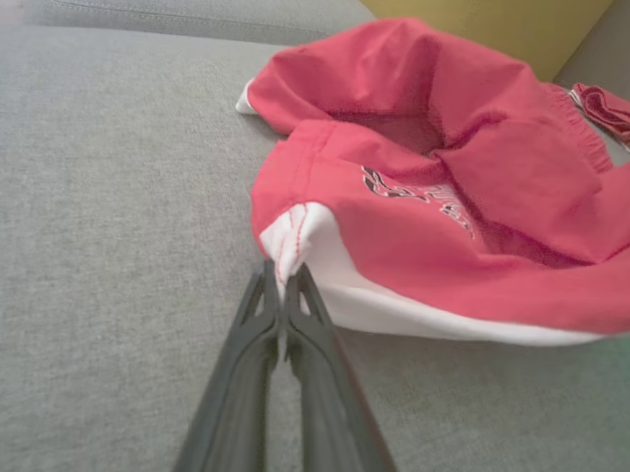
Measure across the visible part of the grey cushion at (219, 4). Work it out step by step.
True size ≈ 51.0 cm
Edge pixels: (29, 4), (362, 4)
Size in pixels = 362 - 29 = 333 px
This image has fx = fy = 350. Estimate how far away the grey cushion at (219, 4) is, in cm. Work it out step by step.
Depth = focal length * true size / size in pixels = 350 * 51.0 / 333 = 53.6 cm
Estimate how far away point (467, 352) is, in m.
0.15
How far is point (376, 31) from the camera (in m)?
0.19
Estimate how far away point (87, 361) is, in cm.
11.2
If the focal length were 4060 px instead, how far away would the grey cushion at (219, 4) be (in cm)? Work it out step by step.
Depth = focal length * true size / size in pixels = 4060 * 51.0 / 333 = 621.8 cm
